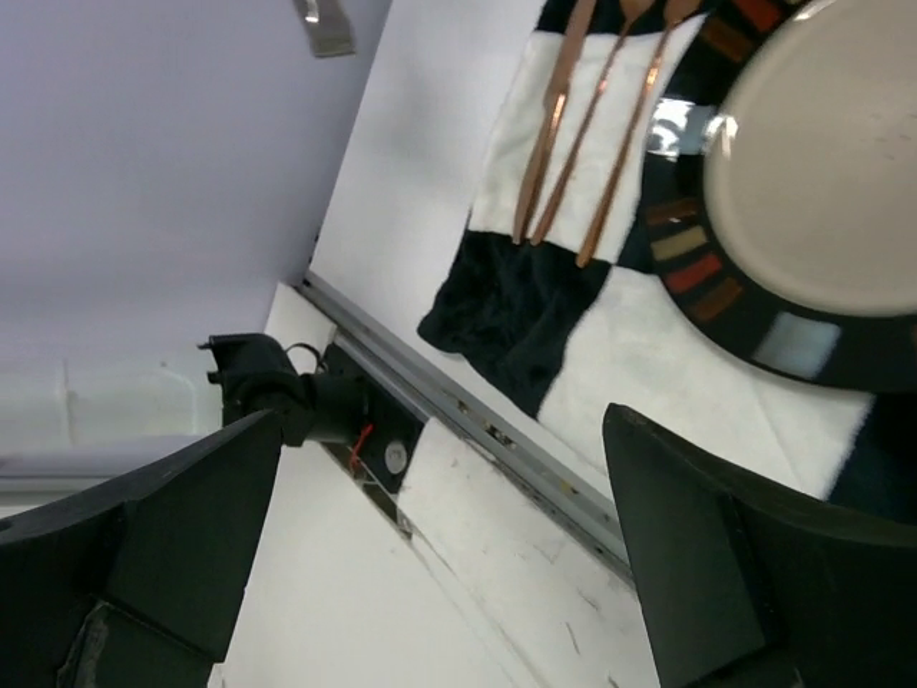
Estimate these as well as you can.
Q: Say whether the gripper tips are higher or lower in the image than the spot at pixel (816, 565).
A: higher
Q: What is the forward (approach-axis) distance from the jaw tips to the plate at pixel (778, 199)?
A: 144 millimetres
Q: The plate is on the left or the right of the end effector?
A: right
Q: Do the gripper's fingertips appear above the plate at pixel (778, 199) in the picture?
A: no
